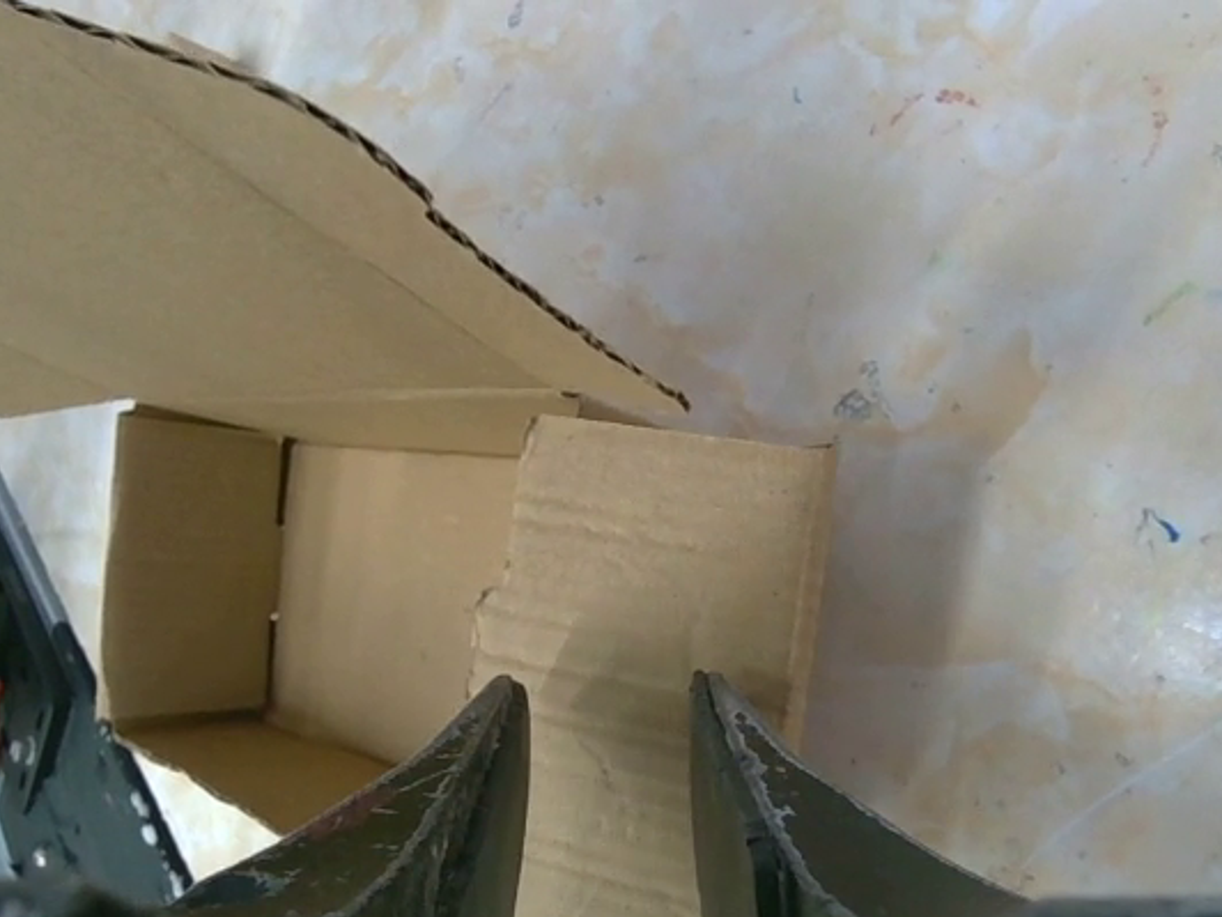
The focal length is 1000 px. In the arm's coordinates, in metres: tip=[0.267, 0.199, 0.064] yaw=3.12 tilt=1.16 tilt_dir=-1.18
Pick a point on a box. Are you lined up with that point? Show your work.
Box: at (102, 224)
Spot straight below the gripper: (630, 695)
Gap right in the image ≈ -0.047 m
Gap up in the image ≈ 0.068 m
Image right, in the arm's axes = (cos(yaw), sin(yaw)) = (cos(3.12), sin(3.12)) = (-1.000, 0.022)
Image up, in the arm's axes = (-sin(yaw), cos(yaw)) = (-0.022, -1.000)
Move = gap right * image right + gap up * image up = -0.047 * (-1.000, 0.022) + 0.068 * (-0.022, -1.000) = (0.046, -0.069) m
Goal = tip + move = (0.267, 0.199) + (0.046, -0.069) = (0.313, 0.130) m
Length of the move = sqrt(0.046^2 + (-0.069)^2) = 0.083 m
Lined up (within 0.02 m)? 0.083 >= 0.02, so no
